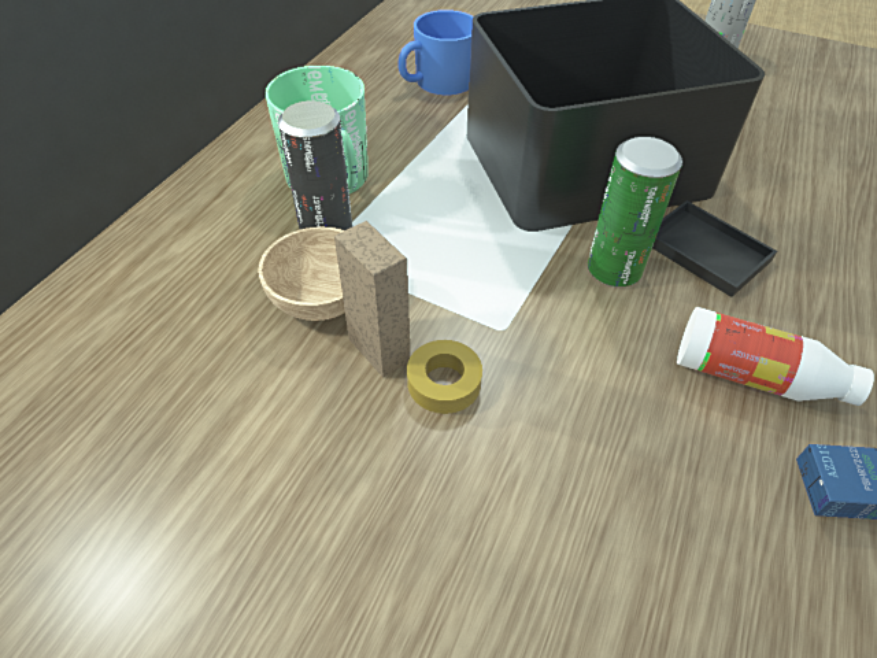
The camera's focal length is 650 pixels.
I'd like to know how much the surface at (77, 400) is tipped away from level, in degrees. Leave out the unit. 0
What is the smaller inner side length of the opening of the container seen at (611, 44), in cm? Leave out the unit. 18.8
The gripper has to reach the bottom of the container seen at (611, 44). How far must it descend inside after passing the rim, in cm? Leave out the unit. 13.3
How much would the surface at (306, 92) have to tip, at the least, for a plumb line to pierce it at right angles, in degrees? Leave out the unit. 89
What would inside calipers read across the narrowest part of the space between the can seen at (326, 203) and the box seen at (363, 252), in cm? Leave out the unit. 10.8
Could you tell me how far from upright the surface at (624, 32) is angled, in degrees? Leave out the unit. 0
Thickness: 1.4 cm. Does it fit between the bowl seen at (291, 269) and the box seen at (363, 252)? no
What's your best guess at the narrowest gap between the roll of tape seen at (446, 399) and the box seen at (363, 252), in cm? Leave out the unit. 0.5
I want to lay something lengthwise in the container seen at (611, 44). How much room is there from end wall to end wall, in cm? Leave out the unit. 22.6
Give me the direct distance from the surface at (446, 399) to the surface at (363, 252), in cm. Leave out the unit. 13.2
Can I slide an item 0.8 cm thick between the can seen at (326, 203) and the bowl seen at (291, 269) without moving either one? yes
